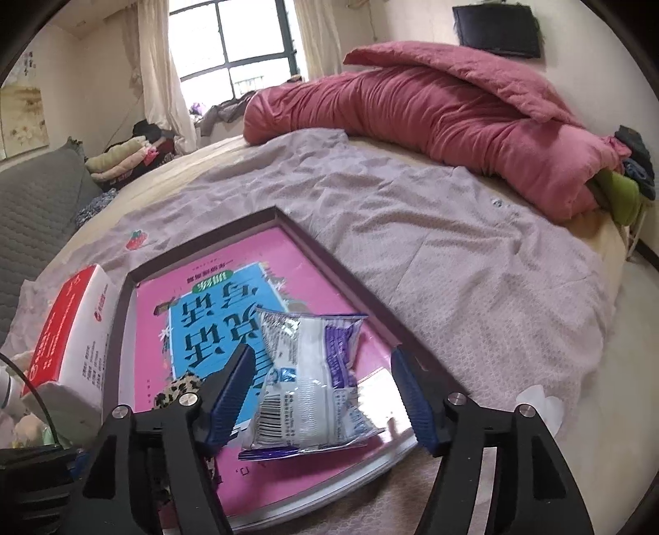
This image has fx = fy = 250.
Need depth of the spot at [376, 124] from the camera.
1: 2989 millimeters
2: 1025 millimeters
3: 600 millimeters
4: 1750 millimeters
3
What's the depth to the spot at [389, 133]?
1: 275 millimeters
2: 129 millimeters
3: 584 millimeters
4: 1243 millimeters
3
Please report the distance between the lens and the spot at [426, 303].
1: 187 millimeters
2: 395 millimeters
1
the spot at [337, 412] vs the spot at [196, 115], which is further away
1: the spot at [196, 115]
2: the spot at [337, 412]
1
